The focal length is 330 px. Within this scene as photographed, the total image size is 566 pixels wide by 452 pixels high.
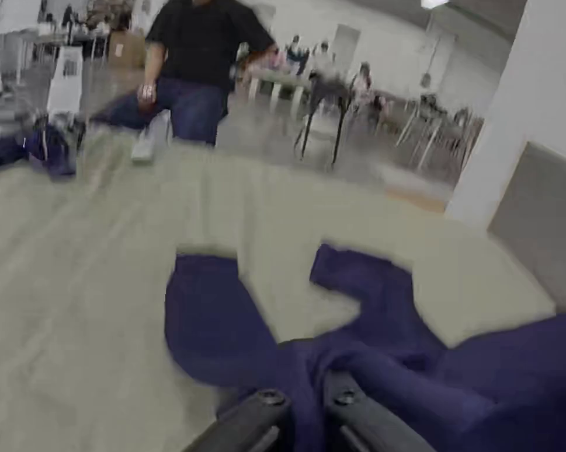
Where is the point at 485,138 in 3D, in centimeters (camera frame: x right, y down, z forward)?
(97.0, -43.8, 137.7)

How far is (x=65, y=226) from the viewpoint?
1.653 ft

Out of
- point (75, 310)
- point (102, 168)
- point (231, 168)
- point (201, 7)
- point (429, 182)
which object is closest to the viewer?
point (75, 310)

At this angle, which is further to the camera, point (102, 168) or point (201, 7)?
point (201, 7)

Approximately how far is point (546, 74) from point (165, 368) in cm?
156.6

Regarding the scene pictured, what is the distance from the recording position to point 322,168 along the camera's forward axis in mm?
3002

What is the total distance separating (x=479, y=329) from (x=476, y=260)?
330 millimetres

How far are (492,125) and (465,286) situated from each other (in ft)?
3.563

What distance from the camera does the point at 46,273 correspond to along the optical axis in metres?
0.402

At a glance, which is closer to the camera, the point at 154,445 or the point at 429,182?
the point at 154,445

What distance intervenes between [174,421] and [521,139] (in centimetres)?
148.0

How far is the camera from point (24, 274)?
384mm

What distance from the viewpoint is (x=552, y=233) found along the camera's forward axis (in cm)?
79.4

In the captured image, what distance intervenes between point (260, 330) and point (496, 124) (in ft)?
4.916

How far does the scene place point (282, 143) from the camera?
3452mm

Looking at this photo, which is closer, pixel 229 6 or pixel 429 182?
pixel 229 6

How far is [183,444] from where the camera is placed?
0.268 m

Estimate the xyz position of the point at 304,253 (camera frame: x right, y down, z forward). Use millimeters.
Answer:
(39, 53, 622)

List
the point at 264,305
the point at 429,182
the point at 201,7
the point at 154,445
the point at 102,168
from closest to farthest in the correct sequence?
1. the point at 154,445
2. the point at 264,305
3. the point at 102,168
4. the point at 201,7
5. the point at 429,182

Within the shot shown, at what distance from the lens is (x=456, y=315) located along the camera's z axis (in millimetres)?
565

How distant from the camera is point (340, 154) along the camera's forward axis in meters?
3.666

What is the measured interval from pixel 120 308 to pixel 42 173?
0.467 m

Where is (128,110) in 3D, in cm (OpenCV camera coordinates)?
(-66.7, -49.6, 128.9)
